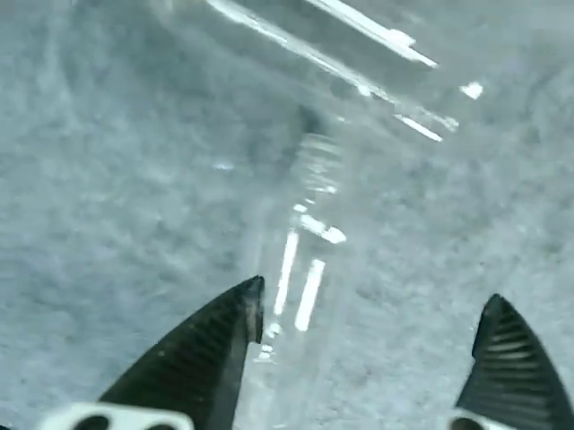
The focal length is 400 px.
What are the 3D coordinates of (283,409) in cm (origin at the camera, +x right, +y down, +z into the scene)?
(-0.6, 9.6, 19.9)

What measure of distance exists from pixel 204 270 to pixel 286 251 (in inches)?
1.43

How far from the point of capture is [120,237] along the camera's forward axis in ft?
0.55

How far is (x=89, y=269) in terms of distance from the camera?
17.3cm

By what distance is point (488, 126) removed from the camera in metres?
0.15

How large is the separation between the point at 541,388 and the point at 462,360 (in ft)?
0.38

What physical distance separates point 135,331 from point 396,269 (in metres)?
0.12

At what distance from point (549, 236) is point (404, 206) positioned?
6.2cm

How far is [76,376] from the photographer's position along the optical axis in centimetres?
19.3

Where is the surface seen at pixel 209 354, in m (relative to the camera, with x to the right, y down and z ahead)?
(-0.020, 0.032, 0.093)

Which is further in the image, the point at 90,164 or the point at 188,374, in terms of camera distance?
the point at 90,164

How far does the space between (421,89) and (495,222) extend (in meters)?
0.06

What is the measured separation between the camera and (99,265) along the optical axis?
0.17m

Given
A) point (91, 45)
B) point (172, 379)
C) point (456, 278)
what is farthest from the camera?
point (456, 278)

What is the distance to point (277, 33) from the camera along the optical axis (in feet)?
0.46

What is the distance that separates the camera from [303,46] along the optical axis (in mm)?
142

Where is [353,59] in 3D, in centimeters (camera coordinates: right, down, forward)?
(2.0, -5.5, 14.3)

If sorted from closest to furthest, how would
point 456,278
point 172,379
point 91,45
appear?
point 172,379 < point 91,45 < point 456,278

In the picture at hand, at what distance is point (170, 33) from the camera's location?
141mm

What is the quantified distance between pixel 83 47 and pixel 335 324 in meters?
0.15

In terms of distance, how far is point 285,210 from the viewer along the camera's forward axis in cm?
16.2

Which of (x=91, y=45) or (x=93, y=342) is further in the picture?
(x=93, y=342)

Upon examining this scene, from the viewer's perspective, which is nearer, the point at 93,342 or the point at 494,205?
the point at 494,205
